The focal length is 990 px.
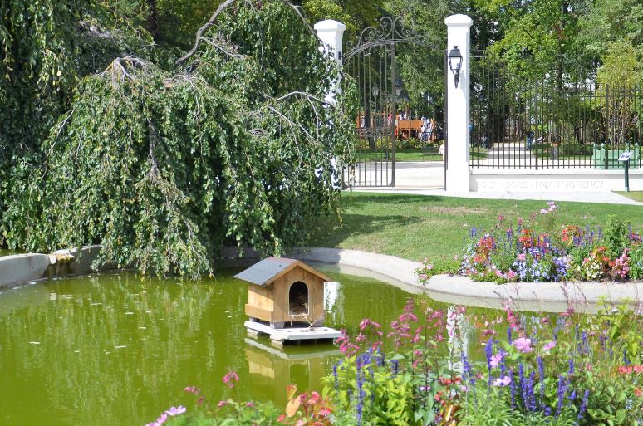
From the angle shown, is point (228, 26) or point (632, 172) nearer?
point (228, 26)

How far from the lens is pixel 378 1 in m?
34.6

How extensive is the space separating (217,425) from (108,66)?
31.1 feet

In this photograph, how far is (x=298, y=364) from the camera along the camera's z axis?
27.9ft

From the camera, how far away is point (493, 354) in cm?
548

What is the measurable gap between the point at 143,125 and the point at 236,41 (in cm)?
371

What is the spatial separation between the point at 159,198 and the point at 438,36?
126ft

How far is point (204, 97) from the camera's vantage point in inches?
494

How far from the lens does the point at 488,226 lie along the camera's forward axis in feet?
48.0

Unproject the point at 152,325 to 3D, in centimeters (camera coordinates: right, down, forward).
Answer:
(-172, 114, 1000)

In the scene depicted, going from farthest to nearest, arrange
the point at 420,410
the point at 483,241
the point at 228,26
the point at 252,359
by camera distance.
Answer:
the point at 228,26
the point at 483,241
the point at 252,359
the point at 420,410

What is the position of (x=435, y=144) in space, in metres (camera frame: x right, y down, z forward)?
(5.48, -3.32, 47.79)

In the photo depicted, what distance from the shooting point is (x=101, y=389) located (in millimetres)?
7691

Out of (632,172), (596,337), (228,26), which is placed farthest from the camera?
(632,172)

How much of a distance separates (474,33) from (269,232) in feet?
150

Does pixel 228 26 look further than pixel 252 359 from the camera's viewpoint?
Yes

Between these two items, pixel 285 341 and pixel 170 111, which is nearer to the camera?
pixel 285 341

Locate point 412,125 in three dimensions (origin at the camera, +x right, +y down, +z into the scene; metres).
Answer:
(4.72, -4.54, 51.66)

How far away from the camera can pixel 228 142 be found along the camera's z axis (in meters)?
12.7

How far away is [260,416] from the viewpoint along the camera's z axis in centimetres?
537

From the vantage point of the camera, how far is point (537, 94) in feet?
73.6

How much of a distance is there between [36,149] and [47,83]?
2.93 feet

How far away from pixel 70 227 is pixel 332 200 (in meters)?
3.71
